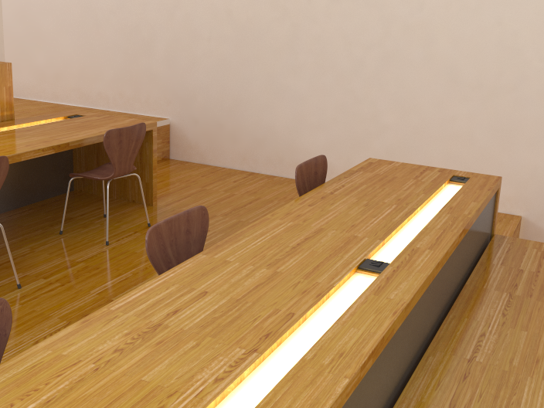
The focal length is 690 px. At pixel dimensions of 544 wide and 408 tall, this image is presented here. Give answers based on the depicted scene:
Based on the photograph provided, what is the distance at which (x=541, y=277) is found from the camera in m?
3.13

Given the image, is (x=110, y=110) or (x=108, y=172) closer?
(x=108, y=172)

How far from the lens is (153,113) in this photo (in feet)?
20.8

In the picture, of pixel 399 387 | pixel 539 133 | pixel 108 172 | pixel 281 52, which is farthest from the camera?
pixel 281 52

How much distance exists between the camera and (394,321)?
1.96 m

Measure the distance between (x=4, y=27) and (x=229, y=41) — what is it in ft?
8.52

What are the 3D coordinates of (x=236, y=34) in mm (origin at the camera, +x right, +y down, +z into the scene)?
(-298, -1436, 5757)

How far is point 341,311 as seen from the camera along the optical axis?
206 cm

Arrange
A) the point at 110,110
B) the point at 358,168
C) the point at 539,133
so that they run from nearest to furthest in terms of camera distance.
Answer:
the point at 358,168 → the point at 539,133 → the point at 110,110

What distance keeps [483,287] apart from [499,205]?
2274 millimetres

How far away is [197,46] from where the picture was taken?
19.6ft

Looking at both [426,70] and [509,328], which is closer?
[509,328]

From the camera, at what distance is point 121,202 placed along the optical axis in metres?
5.02

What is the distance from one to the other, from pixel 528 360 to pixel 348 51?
3.44 meters

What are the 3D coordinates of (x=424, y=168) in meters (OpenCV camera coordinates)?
(0.85, -0.20, 3.77)

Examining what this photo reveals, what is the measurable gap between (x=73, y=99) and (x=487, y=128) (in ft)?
13.0

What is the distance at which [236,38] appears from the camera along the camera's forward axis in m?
5.76

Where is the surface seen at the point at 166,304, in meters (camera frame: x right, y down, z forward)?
(-0.30, 0.29, 2.02)

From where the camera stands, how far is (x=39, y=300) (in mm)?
3410

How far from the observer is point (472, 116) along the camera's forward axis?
5.03 m

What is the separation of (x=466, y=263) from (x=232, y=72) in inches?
132

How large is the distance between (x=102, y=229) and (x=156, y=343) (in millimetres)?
2752

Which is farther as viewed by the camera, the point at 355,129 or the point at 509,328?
the point at 355,129
